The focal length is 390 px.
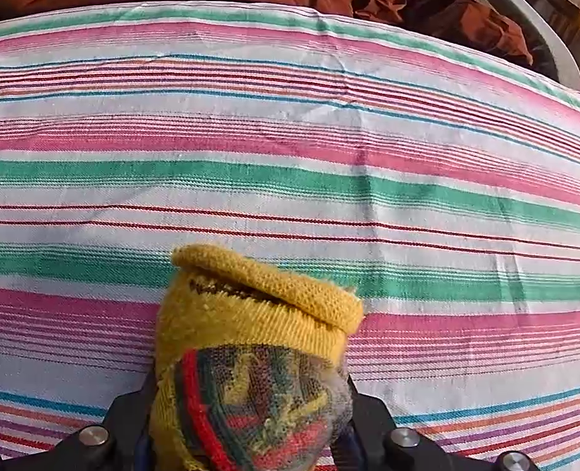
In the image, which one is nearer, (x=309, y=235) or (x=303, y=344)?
(x=303, y=344)

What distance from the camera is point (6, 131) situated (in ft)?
0.497

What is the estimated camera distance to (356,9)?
1.209ft

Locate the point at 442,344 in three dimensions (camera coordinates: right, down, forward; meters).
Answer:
(0.060, 0.041, 0.137)

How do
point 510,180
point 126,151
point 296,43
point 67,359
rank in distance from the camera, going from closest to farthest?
point 67,359 → point 126,151 → point 510,180 → point 296,43

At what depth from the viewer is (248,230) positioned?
0.147 meters

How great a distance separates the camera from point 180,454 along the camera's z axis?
0.063 m

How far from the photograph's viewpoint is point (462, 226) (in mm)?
168

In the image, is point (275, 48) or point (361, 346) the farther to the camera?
point (275, 48)

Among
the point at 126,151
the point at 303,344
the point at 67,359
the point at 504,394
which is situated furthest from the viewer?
the point at 126,151

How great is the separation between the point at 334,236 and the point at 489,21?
403 mm

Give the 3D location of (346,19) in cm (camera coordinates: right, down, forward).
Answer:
(4.4, -15.6, 24.9)

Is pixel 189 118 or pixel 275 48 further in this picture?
pixel 275 48

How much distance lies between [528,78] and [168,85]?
0.283 metres

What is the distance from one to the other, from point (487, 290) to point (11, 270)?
195mm

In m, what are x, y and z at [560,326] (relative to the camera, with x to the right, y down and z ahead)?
(0.132, 0.041, 0.151)

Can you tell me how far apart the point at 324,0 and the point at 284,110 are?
0.230 metres

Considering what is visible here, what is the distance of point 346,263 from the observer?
0.148 meters

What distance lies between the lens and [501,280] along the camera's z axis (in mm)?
157

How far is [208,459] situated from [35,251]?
0.111 meters

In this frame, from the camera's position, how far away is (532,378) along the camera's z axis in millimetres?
136

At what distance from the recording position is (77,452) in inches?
2.45

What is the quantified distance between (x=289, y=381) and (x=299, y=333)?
0.014 metres
